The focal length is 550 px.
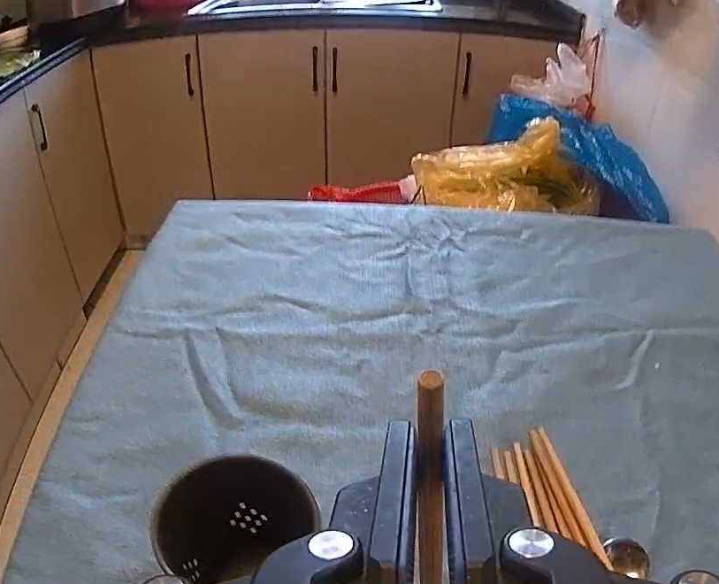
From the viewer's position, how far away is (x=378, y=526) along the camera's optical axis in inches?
3.43

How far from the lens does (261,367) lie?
0.451 m

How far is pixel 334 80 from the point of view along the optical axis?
1.472m

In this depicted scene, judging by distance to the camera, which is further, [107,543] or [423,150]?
[423,150]

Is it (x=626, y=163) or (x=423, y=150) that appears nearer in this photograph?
(x=626, y=163)

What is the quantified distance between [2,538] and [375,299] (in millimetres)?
1138

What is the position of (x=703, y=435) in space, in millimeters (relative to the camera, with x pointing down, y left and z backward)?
(124, -289, -383)

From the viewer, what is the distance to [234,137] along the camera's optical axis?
1.594 m

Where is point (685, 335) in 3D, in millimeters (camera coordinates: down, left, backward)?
(45, -330, -480)

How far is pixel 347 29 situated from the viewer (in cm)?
137.3

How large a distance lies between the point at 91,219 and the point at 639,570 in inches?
66.91

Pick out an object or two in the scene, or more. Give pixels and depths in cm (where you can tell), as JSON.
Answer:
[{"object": "dark cylindrical utensil holder", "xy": [236, 521], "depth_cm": 28.4}, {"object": "single wooden chopstick", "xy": [432, 498]}, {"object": "spoon bowl", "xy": [626, 555], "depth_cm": 29.4}, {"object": "table", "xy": [401, 303], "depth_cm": 51.7}]

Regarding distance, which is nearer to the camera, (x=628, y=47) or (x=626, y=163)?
(x=626, y=163)

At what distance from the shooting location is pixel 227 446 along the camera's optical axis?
388mm

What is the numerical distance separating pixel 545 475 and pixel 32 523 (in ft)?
1.250

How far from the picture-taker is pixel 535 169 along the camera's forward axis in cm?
94.7

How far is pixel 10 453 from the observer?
43.45 inches

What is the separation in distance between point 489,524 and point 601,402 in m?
0.383
